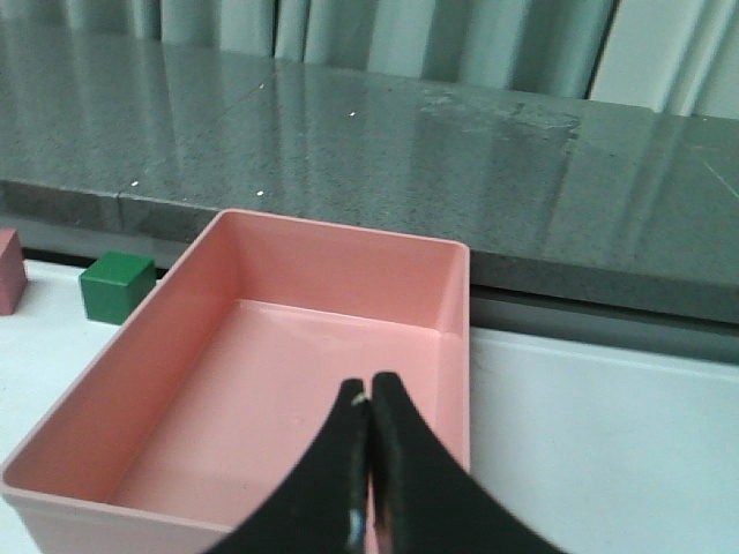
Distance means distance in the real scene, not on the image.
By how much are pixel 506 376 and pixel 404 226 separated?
17.3 centimetres

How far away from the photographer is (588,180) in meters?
0.721

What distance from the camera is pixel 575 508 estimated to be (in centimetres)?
41.9

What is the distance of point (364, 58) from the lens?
1159 mm

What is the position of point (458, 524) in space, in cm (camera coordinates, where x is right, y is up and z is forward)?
(1.1, -3.0, 6.5)

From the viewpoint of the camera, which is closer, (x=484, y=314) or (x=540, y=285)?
(x=540, y=285)

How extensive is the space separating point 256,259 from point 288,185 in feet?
0.347

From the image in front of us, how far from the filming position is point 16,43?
1013 millimetres

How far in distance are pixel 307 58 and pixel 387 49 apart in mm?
158

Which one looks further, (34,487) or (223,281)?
(223,281)

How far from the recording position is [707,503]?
432mm

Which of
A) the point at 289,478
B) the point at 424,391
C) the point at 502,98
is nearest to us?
the point at 289,478

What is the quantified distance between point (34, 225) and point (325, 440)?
0.624 metres

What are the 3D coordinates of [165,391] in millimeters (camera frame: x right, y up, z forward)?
(-159, -102, 455)

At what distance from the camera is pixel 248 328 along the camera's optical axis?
0.550 metres

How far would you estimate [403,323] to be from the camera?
0.578 m

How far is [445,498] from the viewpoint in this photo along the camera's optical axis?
2.81 inches

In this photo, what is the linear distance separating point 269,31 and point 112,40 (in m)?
0.299

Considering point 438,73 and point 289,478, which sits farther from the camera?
point 438,73

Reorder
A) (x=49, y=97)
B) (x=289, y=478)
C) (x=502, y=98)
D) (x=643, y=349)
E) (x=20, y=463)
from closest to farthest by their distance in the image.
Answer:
(x=289, y=478), (x=20, y=463), (x=643, y=349), (x=49, y=97), (x=502, y=98)

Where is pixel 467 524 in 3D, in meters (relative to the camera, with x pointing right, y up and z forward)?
(0.012, -0.030, 0.065)

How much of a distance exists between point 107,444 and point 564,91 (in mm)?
1006

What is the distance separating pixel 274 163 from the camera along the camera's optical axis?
2.221ft
